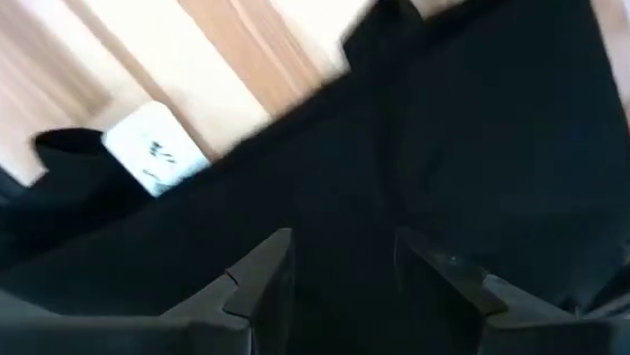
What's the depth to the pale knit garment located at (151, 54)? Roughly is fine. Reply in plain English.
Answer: I don't see the pale knit garment anywhere in the frame.
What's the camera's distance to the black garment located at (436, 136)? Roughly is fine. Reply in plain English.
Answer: Roughly 20 cm.
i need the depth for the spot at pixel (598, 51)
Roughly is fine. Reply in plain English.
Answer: The spot at pixel (598, 51) sits about 18 cm away.
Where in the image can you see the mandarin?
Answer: I can't spot any mandarin.
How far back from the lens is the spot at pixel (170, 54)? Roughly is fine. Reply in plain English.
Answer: I'd estimate 18 cm.
